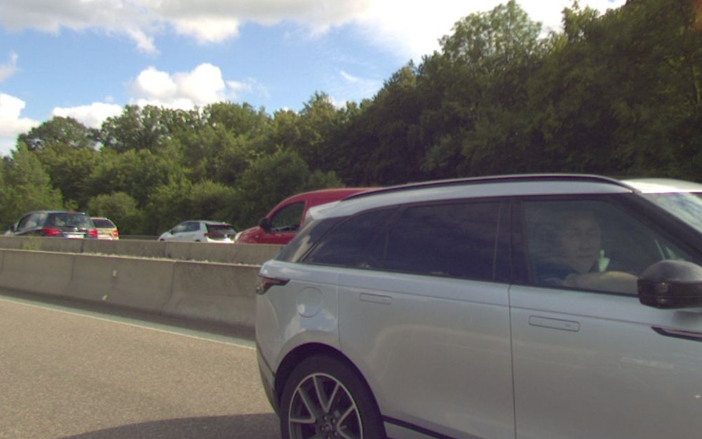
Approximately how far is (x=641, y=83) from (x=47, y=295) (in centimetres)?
3904

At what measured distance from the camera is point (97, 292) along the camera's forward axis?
1254cm

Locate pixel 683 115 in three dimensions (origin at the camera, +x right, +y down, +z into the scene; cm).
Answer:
(1977, -601, 4034)

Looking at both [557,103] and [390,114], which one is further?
[390,114]

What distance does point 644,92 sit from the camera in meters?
41.1

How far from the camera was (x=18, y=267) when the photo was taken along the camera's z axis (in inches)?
603

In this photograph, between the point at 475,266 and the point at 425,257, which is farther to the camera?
the point at 425,257

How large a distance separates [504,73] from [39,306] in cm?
4203

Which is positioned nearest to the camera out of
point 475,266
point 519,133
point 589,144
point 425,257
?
point 475,266

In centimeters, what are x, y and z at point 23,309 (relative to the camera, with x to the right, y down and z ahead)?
(-538, 145, 1219)

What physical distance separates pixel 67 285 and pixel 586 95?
34.2 metres

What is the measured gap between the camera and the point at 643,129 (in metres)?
40.1

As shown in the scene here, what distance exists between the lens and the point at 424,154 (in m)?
59.5

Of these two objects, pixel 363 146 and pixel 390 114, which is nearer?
pixel 390 114

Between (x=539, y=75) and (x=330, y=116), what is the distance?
2674 cm

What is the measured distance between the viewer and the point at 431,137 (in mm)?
57775

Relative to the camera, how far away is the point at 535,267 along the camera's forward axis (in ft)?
14.4

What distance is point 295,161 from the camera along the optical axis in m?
55.9

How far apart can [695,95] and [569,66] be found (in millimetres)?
7720

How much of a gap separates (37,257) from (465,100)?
1735 inches

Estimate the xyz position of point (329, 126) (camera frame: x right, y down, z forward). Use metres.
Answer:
(-1.78, -8.19, 64.38)

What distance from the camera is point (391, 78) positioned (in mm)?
62365

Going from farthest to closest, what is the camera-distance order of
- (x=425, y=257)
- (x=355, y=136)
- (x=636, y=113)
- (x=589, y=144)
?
(x=355, y=136), (x=589, y=144), (x=636, y=113), (x=425, y=257)
